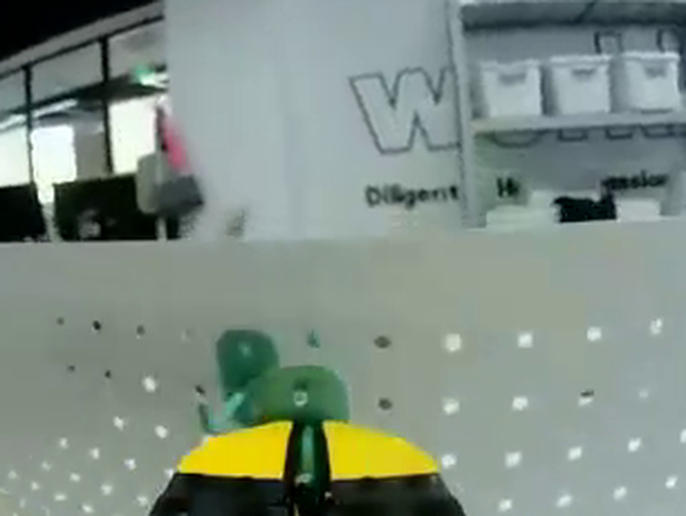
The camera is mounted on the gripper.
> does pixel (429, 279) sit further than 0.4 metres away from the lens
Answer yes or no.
No
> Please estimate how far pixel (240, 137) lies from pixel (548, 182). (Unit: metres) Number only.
1.740
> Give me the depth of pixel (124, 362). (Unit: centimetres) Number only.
19.8
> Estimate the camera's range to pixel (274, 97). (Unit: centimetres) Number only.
251.7
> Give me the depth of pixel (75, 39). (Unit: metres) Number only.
3.397
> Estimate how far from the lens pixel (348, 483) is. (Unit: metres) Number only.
0.083
